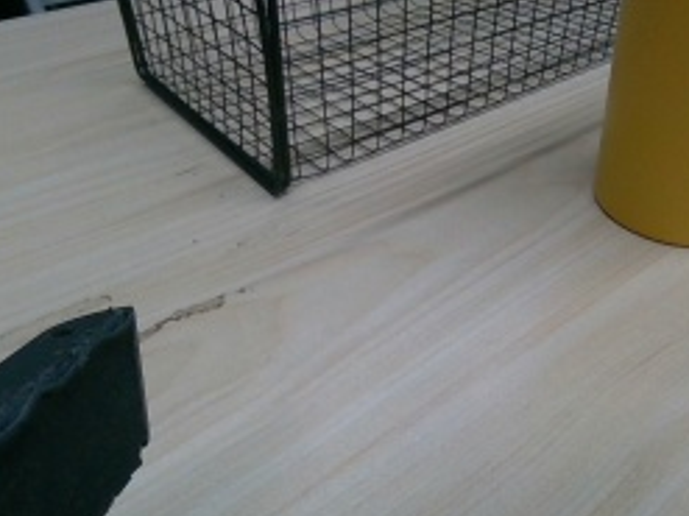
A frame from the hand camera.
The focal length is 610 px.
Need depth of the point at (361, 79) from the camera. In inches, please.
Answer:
Around 13.0 in
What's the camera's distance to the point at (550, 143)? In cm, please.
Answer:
Around 27.0 cm
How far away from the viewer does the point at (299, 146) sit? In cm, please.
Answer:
Around 27.5 cm
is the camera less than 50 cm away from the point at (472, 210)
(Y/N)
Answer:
Y
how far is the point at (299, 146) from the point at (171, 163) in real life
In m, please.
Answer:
Around 0.056 m
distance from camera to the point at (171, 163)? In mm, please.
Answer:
Around 269 mm
